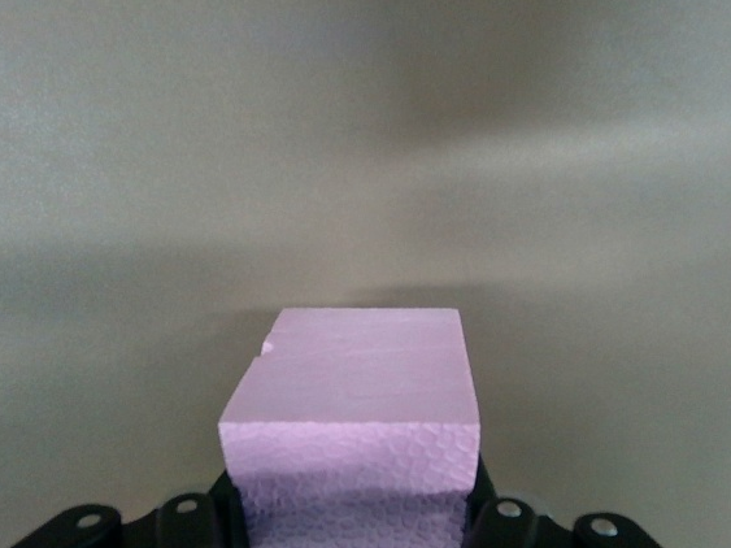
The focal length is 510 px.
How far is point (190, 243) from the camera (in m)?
0.205
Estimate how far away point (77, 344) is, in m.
0.207
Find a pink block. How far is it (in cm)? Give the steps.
Pixel: (351, 423)
Edge pixels: (223, 450), (478, 450)
Size in the image = 478 - 223 = 255 px
Physical size ≈ 6.1 cm
Depth = focal length × physical size / size in the image = 510 × 6.1 / 255 = 12.2 cm
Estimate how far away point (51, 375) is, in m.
0.208
